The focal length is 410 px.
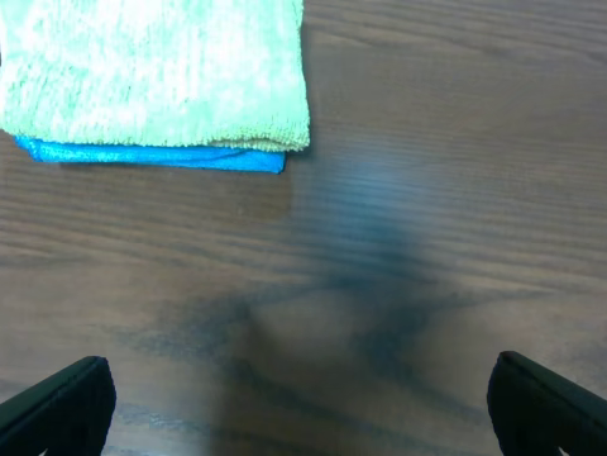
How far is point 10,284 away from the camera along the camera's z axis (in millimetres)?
209

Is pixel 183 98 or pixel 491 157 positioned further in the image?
pixel 491 157

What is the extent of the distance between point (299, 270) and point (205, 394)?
76 mm

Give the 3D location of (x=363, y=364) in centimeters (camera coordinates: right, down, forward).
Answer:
(2.9, 6.6, 20.1)

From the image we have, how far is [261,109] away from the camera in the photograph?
21.3 centimetres

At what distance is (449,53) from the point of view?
0.302 m

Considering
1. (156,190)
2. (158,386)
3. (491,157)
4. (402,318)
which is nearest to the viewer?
(158,386)

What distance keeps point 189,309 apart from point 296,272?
2.31 inches

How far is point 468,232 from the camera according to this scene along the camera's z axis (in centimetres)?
23.6

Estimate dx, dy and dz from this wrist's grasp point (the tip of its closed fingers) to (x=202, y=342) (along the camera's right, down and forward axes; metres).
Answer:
(-0.047, 0.023, 0.106)

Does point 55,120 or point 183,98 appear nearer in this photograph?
point 55,120

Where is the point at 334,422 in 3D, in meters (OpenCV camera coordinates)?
(0.014, 0.089, 0.189)

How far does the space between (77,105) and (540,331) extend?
10.19 inches

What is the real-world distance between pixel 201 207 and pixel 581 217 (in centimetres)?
22.3

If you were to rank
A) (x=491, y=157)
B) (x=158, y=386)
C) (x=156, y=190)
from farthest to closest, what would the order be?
(x=491, y=157), (x=156, y=190), (x=158, y=386)

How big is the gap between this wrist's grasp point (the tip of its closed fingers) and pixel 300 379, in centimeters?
10.8

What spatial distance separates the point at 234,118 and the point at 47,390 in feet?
0.526

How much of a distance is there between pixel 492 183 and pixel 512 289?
2.66 inches

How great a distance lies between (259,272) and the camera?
219 millimetres

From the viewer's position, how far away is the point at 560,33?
0.317m

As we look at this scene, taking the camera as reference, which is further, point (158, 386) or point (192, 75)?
point (192, 75)

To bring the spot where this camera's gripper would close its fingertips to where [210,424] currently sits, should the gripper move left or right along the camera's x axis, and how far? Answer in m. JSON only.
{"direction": "left", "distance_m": 0.039}

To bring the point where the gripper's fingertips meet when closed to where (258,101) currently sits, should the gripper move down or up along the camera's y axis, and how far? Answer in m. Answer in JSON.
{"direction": "up", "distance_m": 0.100}

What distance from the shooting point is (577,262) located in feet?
0.757

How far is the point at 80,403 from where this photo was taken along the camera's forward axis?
8.5 centimetres

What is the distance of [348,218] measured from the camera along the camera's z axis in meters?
0.237

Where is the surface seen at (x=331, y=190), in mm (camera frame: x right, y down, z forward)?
(17, -22, 244)
